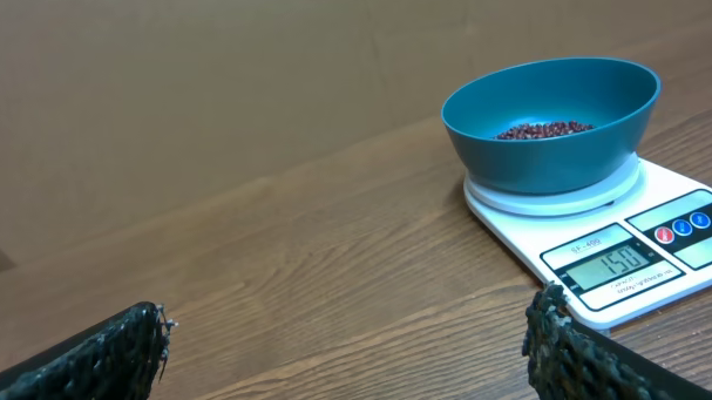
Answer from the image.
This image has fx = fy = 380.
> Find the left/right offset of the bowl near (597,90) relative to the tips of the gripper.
Lining my fingers up with the bowl takes a sideways move of 233 mm right.
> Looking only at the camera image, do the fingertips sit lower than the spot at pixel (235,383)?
No.
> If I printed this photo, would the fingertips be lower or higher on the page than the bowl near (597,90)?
The fingertips are lower in the photo.
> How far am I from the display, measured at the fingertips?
The display lies roughly 255 mm from the fingertips.
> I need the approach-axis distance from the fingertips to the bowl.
In the pointing direction, the distance still to close between the jaws and the bowl is 290 mm.
